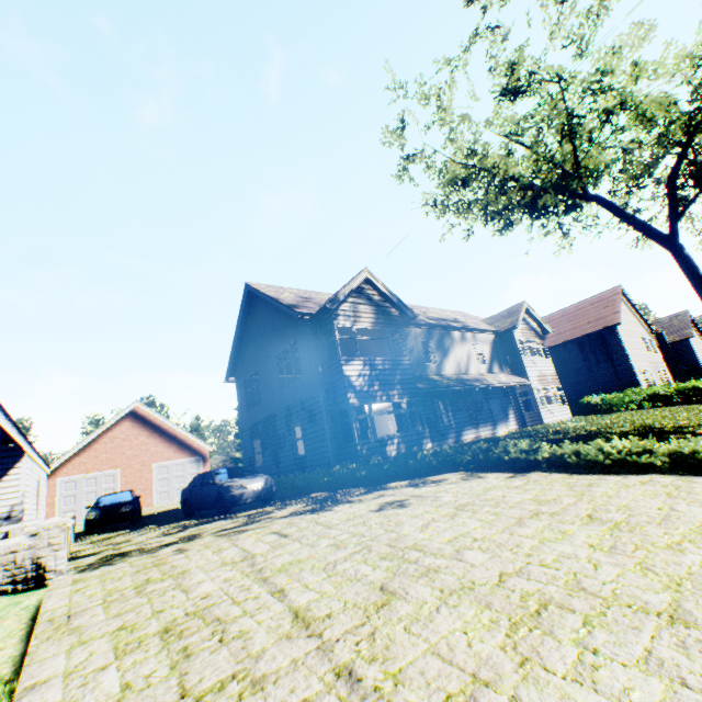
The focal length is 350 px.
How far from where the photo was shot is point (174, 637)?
11.5ft

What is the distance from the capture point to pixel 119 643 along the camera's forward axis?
11.6 feet

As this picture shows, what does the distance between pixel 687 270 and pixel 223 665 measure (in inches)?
769

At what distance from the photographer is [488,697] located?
2.27 meters

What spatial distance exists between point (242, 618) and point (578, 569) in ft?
11.8

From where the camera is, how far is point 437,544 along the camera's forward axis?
16.5ft

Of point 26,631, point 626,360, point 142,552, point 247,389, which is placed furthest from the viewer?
point 626,360

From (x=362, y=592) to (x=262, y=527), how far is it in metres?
4.25

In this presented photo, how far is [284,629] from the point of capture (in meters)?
3.39

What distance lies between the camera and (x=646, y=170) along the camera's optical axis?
19547mm

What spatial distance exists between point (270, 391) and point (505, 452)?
12.5 meters

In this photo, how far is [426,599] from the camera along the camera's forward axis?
3580mm

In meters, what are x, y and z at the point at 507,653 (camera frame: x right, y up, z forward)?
(1.18, -2.28, 2.65)

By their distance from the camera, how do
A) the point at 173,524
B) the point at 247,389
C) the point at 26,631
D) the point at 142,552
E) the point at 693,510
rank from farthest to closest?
the point at 247,389, the point at 173,524, the point at 142,552, the point at 693,510, the point at 26,631

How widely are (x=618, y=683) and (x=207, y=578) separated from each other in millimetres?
4714

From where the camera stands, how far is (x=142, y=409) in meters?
27.1

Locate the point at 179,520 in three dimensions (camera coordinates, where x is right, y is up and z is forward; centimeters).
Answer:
(-653, -645, 1336)

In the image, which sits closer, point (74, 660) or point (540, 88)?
point (74, 660)

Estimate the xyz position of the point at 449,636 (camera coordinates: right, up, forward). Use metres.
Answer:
(0.82, -2.39, 2.94)

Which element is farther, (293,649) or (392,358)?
(392,358)

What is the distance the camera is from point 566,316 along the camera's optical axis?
36.6 metres

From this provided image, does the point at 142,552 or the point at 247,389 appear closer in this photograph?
the point at 142,552

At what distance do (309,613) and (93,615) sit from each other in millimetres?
2807
